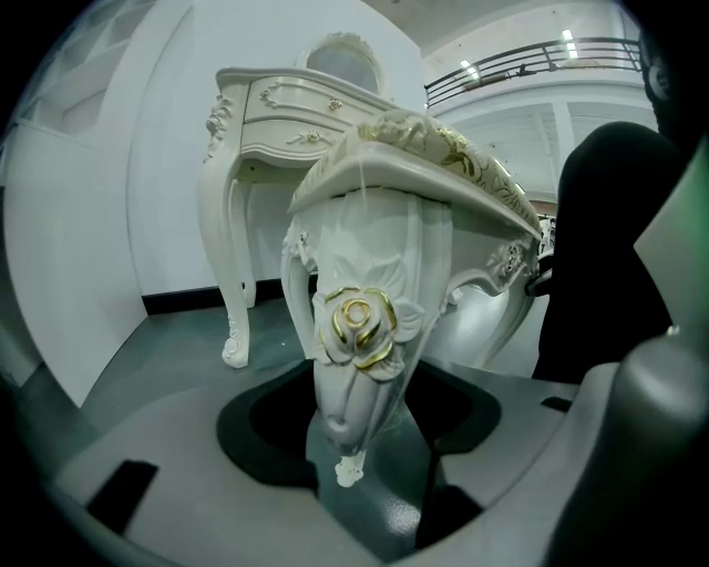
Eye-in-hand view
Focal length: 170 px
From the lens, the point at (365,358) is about 60mm away.
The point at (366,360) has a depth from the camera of 60mm.
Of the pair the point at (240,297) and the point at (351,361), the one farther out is the point at (240,297).
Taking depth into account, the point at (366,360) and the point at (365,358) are 1mm apart.
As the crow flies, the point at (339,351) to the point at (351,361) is 6mm.
